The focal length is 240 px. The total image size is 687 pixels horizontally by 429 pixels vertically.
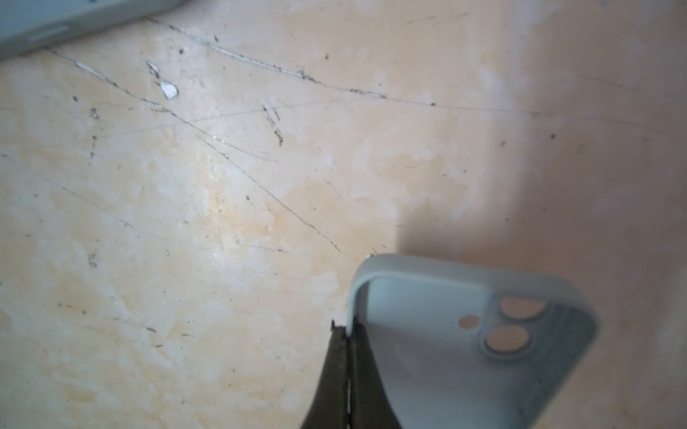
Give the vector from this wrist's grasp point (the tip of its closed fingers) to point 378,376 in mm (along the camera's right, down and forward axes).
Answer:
(10, -6, -25)

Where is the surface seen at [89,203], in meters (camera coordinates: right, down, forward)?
(-0.124, -0.003, 0.115)

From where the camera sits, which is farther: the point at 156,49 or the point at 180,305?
the point at 180,305

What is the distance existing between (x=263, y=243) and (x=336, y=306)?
0.05 metres

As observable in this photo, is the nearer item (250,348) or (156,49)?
(156,49)

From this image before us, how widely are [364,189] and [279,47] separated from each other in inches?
2.51

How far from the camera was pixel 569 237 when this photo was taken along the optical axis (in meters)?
0.12

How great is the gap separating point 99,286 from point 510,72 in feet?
0.72

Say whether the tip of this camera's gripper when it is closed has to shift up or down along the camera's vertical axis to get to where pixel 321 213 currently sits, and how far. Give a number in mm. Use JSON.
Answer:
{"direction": "up", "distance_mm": 48}

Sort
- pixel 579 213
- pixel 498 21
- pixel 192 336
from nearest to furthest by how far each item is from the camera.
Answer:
pixel 498 21 < pixel 579 213 < pixel 192 336

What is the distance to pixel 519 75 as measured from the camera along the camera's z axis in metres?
0.10

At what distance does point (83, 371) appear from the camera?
0.15 meters

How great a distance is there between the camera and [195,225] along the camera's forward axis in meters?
0.12

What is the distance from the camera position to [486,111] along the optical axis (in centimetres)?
10.0

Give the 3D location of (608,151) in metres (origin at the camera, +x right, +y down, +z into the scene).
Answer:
(0.112, -0.024, 0.103)

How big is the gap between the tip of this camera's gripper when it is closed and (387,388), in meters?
0.04

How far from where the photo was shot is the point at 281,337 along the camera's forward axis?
0.14m

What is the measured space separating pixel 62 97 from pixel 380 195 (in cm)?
14.1

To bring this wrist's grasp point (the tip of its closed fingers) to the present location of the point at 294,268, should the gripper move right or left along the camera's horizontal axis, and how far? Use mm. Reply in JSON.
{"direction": "left", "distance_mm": 26}

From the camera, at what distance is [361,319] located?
4.07 inches

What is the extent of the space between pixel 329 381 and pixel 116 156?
0.416ft

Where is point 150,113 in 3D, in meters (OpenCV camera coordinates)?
(-0.084, -0.038, 0.102)

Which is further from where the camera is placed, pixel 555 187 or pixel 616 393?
pixel 616 393

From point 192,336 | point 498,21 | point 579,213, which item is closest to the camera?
point 498,21

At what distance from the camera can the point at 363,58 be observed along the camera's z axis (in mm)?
95

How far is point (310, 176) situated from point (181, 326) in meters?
0.11

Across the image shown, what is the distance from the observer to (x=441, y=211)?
11.3 centimetres
